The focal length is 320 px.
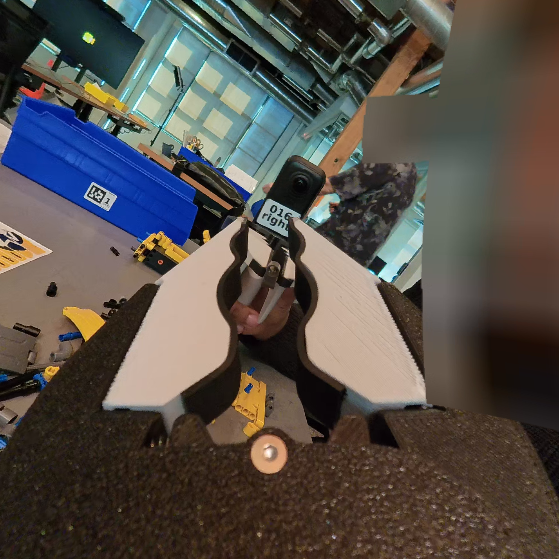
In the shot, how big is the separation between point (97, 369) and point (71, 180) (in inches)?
20.10

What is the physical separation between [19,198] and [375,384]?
490mm

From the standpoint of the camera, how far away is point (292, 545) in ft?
0.151

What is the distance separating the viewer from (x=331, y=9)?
351.7 cm

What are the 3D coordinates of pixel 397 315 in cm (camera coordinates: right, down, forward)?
(3.1, 0.9, 8.6)

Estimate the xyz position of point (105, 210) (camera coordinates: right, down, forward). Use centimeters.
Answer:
(-28.1, -11.3, 49.5)

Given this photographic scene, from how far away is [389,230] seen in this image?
1930mm

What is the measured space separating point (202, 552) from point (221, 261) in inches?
2.89

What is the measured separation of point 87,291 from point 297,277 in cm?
29.3

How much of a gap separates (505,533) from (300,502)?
0.028 m

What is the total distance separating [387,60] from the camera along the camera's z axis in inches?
139.89

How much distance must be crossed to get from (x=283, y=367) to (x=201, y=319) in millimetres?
376

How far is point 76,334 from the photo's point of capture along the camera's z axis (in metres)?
0.255

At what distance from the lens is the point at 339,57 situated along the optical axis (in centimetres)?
377.8

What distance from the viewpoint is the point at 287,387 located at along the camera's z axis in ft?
1.395

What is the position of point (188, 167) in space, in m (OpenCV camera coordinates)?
(-0.492, -0.613, 1.654)

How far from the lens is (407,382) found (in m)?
0.071

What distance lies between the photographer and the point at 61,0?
14.308 ft
